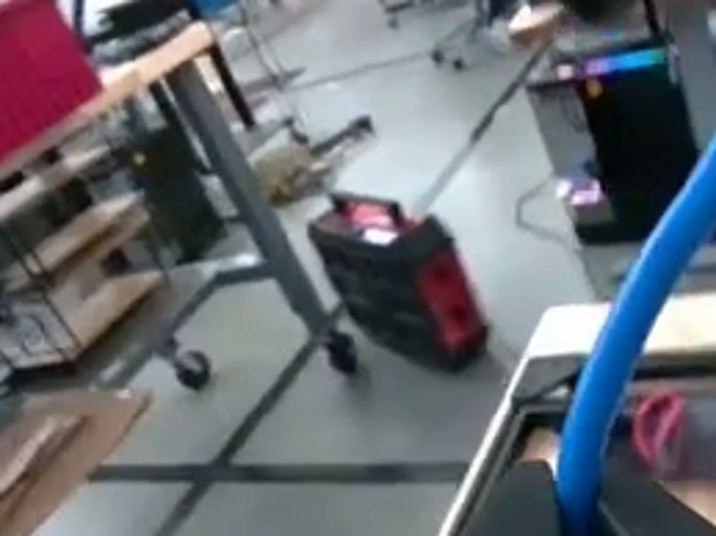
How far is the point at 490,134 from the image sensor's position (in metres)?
3.90

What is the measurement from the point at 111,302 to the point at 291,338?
0.65 m

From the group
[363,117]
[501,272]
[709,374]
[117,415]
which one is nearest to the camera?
[709,374]

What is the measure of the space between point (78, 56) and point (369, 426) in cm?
111.9

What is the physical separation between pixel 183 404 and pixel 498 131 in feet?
6.03

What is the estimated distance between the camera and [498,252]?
287.4 centimetres

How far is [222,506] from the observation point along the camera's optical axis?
2.28 m

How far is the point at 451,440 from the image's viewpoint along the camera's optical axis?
2.11 m

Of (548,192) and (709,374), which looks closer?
(709,374)

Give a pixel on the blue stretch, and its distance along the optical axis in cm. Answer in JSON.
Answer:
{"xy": [709, 200], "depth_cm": 9.0}

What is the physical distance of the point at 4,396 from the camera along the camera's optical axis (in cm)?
220.3

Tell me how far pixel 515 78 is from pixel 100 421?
10.100 feet

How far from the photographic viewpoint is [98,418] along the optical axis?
196.3 cm

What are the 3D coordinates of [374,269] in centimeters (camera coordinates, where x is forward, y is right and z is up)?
(239.9, 5.2, -0.6)

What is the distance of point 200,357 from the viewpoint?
2.93m

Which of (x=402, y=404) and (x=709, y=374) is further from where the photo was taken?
(x=402, y=404)

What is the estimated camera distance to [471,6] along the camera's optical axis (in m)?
5.87

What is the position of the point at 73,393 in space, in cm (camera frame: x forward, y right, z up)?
(207.8, -62.0, -28.4)

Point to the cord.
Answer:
[573,490]
